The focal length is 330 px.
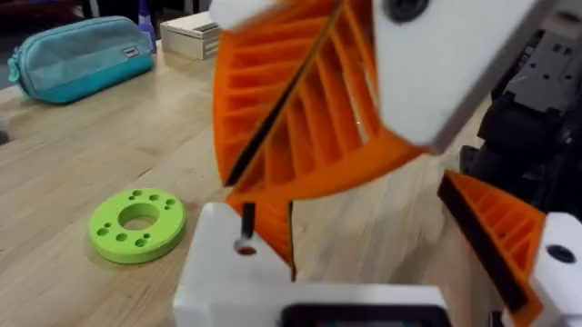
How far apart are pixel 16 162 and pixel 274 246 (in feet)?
1.325

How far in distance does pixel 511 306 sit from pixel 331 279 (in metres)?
0.183

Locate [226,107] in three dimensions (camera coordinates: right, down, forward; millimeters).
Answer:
(-26, -25, 141)

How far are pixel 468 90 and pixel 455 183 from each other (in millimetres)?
105

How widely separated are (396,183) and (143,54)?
0.522m

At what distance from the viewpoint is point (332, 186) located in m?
0.106

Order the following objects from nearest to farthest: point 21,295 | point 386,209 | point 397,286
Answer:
1. point 397,286
2. point 21,295
3. point 386,209

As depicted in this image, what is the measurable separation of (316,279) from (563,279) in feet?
0.689

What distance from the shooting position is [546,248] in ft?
0.512

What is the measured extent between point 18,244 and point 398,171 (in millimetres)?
467

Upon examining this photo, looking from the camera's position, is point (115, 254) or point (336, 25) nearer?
point (336, 25)

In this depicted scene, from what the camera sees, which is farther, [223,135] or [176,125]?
[176,125]

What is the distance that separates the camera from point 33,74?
0.473m

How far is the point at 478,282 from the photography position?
0.354m

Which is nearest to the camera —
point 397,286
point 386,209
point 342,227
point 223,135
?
point 397,286

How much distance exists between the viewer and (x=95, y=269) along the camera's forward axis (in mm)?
305

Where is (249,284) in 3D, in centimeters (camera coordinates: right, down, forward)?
(-1.3, 3.8, 10.8)

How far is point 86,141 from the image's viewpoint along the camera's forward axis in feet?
1.485

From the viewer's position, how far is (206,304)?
10.8 cm

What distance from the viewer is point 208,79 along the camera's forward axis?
2.166 ft

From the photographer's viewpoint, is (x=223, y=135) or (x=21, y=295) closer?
(x=223, y=135)

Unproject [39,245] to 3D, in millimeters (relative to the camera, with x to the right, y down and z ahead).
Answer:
(-238, 76, 316)

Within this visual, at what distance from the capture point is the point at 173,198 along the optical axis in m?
0.362
